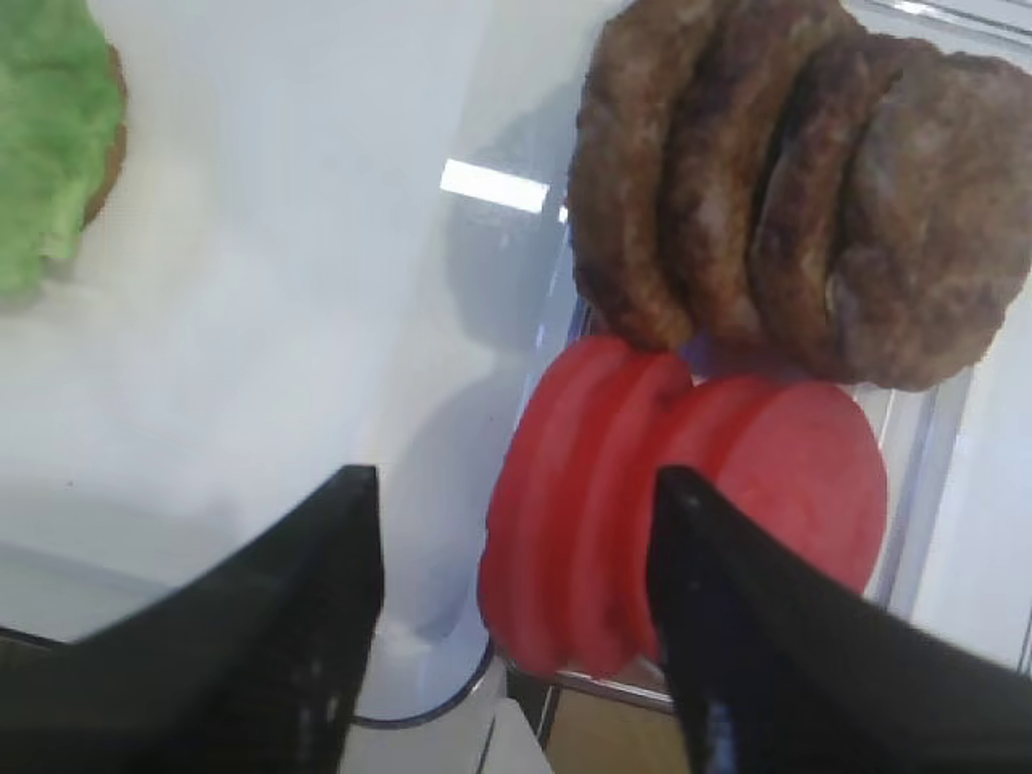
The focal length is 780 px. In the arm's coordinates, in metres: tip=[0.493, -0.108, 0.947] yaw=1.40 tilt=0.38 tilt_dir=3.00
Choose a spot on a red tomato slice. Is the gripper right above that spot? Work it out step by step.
Red tomato slice: at (550, 426)
Spot straight below the gripper: (518, 483)
Offset right in the image ≈ 0.006 m
Offset up in the image ≈ 0.012 m
Image right, in the arm's axes = (cos(yaw), sin(yaw)) = (cos(1.40), sin(1.40)) = (0.170, 0.985)
Image up, in the arm's axes = (-sin(yaw), cos(yaw)) = (-0.985, 0.170)
Move = offset right · image right + offset up · image up = 0.006 · (0.170, 0.985) + 0.012 · (-0.985, 0.170) = (-0.011, 0.008) m
Target = tip + move = (0.493, -0.108) + (-0.011, 0.008) = (0.482, -0.100) m
Length of the move = √((-0.011)² + 0.008²) = 0.014 m
Lined up (within 0.02 m)? 0.014 < 0.02, so yes
